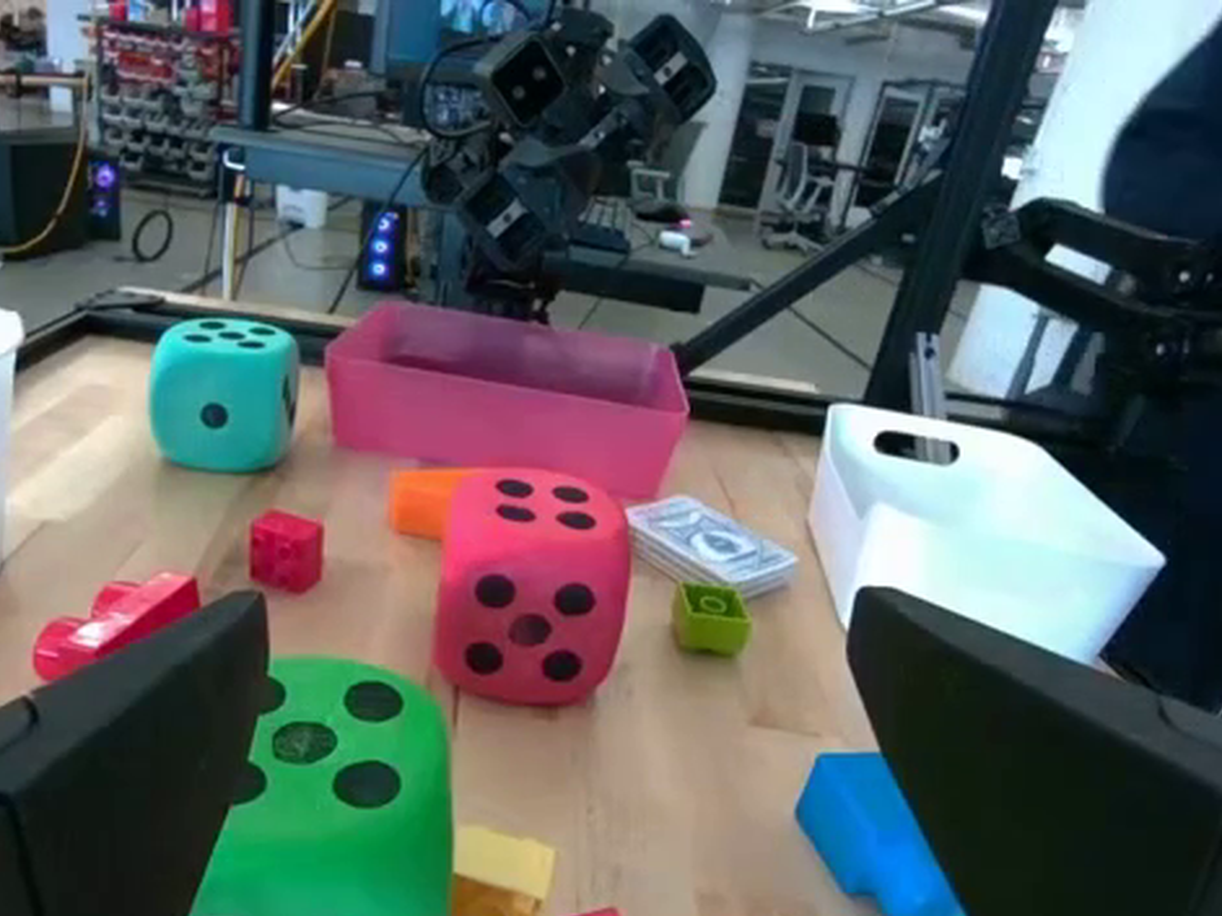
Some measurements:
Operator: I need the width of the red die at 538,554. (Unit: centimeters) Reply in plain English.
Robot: The breadth of the red die at 538,554 is about 7.6 cm.
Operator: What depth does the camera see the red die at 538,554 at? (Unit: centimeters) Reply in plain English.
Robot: The red die at 538,554 sits 33.9 cm from the camera.
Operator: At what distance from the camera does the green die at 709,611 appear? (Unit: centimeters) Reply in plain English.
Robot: The green die at 709,611 sits 42.1 cm from the camera.
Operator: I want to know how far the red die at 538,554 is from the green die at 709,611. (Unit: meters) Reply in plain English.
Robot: The actual distance between the red die at 538,554 and the green die at 709,611 is close to 0.127 m.
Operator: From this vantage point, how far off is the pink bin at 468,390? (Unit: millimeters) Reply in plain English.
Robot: From the viewpoint of this photo, the pink bin at 468,390 is 551 mm away.
